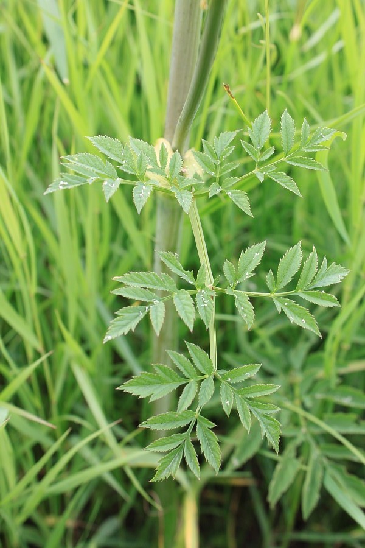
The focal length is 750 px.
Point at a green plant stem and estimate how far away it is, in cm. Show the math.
Position in the image: (209, 273)
Edges: (194, 200), (215, 369)
Apparent size = sqrt((215 - 194)^2 + (369 - 200)^2) = 170 px
Real size: about 11.6 cm
Depth = focal length * real size / apparent size = 750 * 11.6 / 170 = 51.2 cm
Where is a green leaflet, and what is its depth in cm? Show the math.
Position in the image: (283, 475)
Edges: (271, 506), (293, 449)
Apparent size = sqrt((293 - 271)^2 + (506 - 449)^2) = 61 px
Real size: about 5.6 cm
Depth = focal length * real size / apparent size = 750 * 5.6 / 61 = 68.9 cm
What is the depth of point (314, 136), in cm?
51.7
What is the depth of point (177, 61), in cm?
53.4
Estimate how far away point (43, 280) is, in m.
0.86
